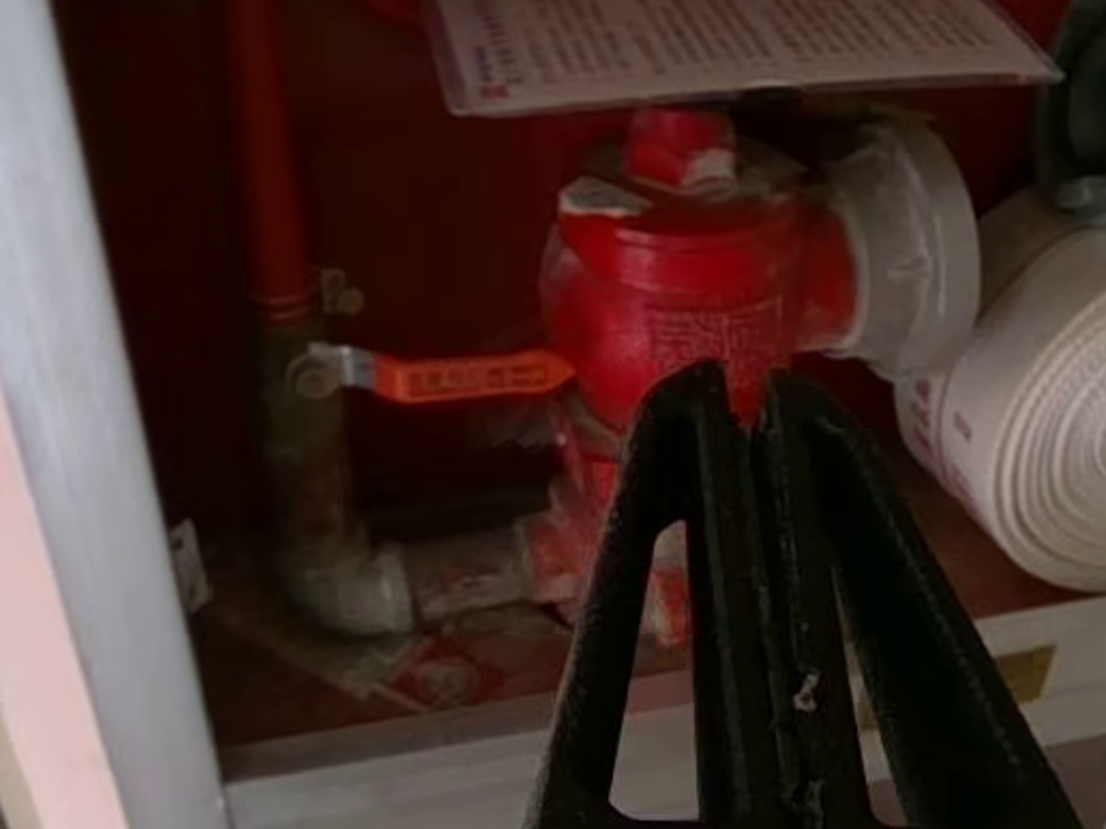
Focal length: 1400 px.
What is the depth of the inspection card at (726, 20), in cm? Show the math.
True size ≈ 20.4 cm
Edges: (428, 40), (995, 3)
Size in pixels = √((995 - 428)² + (40 - 3)²) = 568 px
Distance = focal length · true size / size in pixels = 1400 · 20.4 / 568 = 50.3 cm
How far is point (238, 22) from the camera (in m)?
0.474
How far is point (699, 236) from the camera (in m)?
0.521
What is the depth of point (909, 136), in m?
0.569
